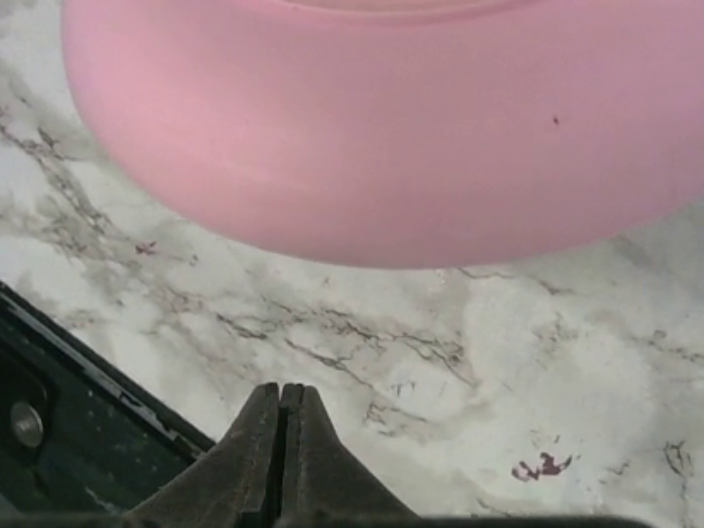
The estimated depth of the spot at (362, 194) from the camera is 0.126 meters.
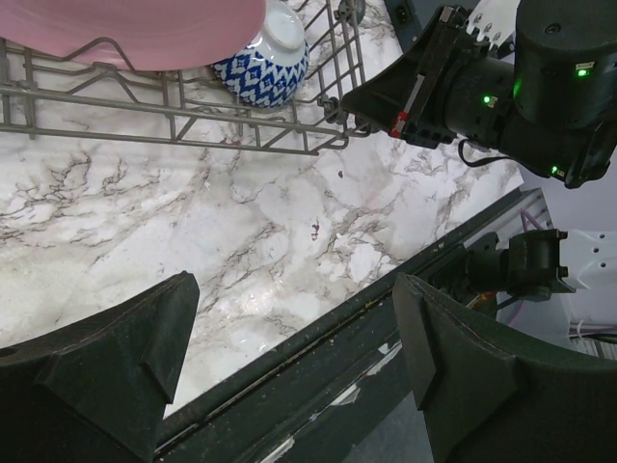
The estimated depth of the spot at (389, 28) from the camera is 0.562 meters.
